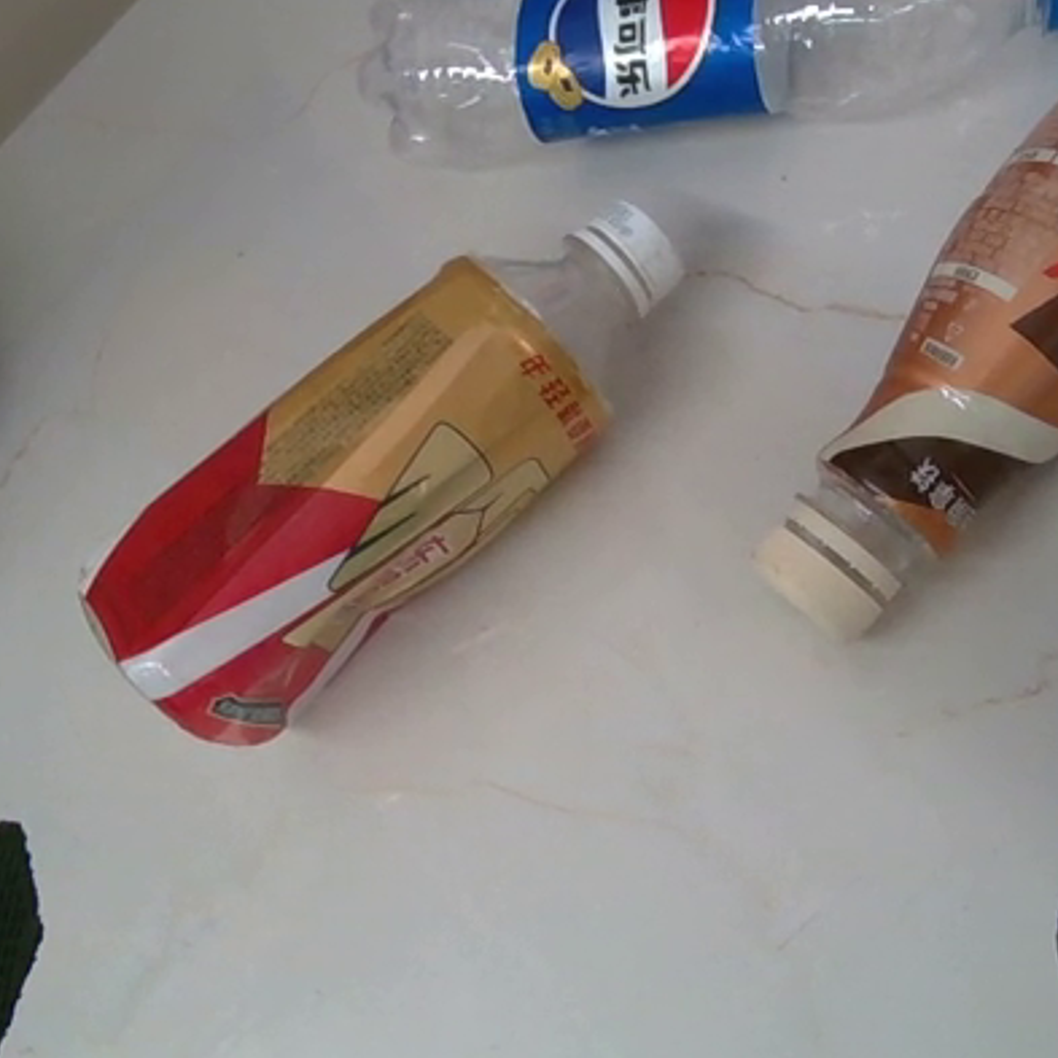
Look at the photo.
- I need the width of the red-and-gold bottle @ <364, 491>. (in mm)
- Probably around 65 mm.
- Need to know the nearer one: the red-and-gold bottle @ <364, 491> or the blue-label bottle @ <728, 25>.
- the red-and-gold bottle
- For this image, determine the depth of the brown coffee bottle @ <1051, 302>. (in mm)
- Close to 223 mm.
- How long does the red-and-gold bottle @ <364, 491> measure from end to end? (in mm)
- My estimate is 181 mm.
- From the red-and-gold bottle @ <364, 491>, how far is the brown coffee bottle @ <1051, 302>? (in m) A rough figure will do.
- Roughly 0.16 m.
